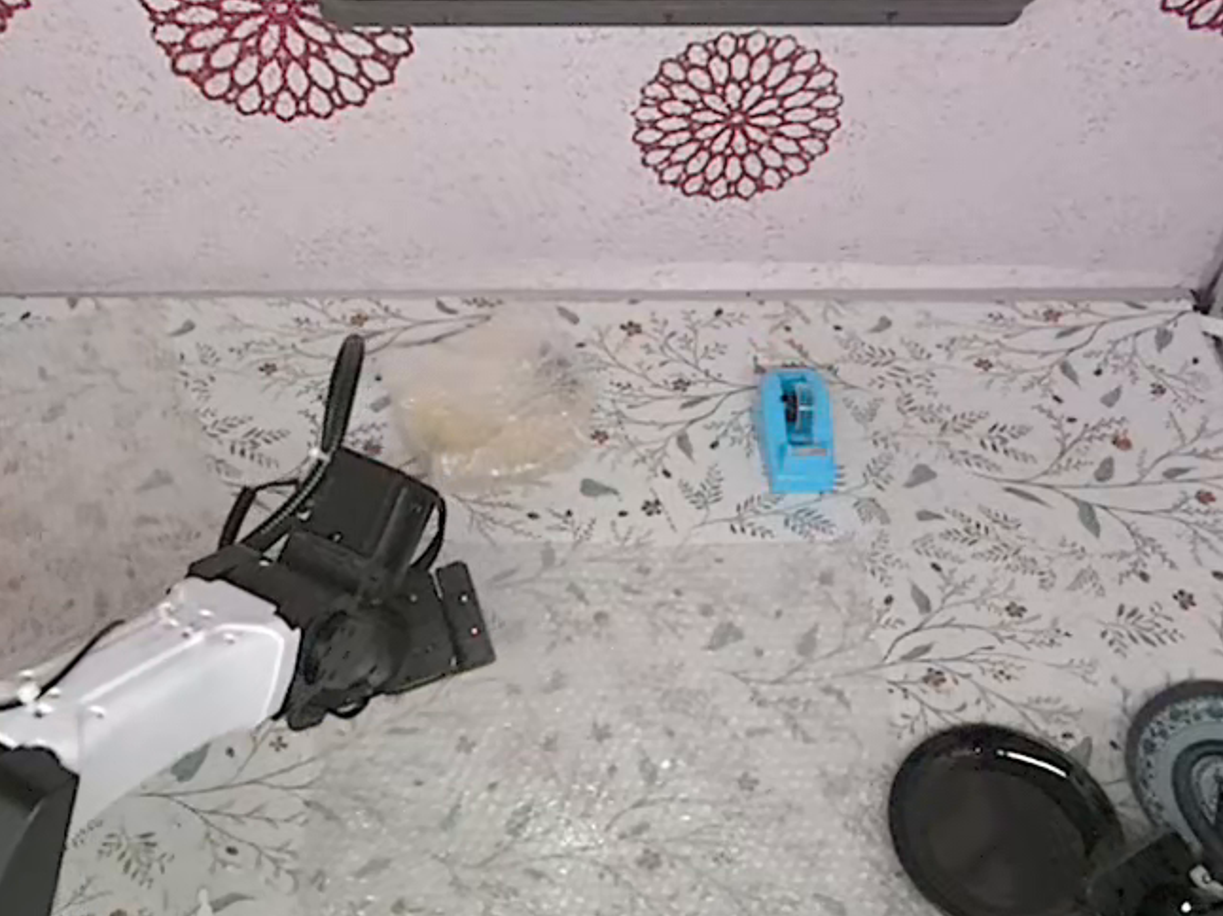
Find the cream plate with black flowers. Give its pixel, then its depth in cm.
(485, 394), 111.7 cm
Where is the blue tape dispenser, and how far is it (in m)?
(797, 402), 1.109 m
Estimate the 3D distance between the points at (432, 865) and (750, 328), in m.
0.558
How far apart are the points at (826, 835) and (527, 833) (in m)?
0.197
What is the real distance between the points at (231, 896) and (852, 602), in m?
0.488
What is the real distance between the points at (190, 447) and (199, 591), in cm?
49.3
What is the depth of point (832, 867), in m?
0.913
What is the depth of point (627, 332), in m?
1.228
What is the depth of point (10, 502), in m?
1.102
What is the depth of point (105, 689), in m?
0.557
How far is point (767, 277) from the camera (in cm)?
128.6
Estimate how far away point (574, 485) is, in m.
1.112
